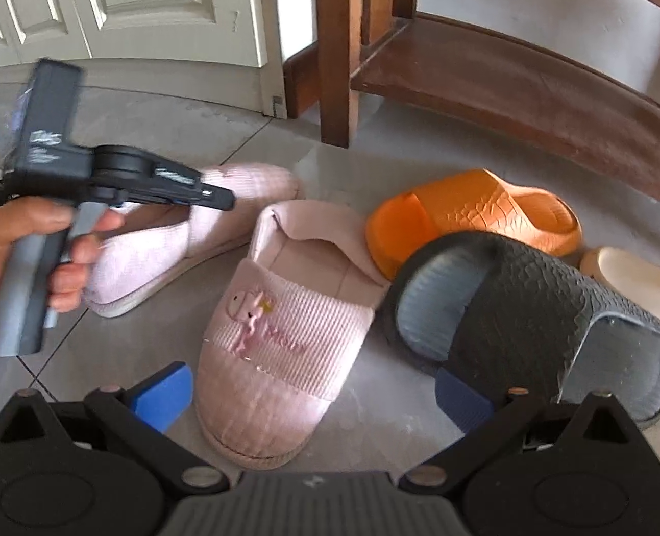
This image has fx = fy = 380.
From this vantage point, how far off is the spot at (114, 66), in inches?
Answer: 21.7 in
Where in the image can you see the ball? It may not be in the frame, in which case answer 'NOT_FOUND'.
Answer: NOT_FOUND
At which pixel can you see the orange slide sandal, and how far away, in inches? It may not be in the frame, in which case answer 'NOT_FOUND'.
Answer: (475, 217), 10.9 in
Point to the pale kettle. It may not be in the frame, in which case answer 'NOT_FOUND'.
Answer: NOT_FOUND
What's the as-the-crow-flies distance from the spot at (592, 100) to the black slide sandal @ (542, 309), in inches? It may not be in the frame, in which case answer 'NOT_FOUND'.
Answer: 15.0 in
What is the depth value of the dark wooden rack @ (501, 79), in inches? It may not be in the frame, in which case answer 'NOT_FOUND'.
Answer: 15.4 in
